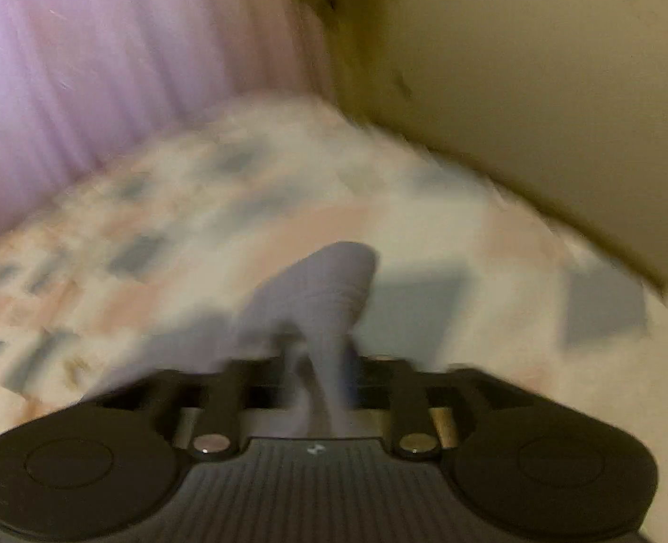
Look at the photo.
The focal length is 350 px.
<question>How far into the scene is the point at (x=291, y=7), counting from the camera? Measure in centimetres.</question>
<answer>Somewhere near 129.3cm.</answer>
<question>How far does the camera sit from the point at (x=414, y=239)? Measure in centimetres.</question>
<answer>Its depth is about 37.2cm.</answer>
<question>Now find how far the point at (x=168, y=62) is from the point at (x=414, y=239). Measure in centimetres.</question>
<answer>Looks like 144.7cm.</answer>
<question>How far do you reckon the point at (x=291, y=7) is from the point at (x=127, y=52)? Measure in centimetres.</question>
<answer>My estimate is 77.3cm.</answer>
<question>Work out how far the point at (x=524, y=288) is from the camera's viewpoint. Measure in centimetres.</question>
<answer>The point at (x=524, y=288) sits about 33.7cm away.</answer>
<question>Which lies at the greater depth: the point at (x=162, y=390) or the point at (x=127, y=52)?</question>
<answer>The point at (x=127, y=52) lies farther out.</answer>
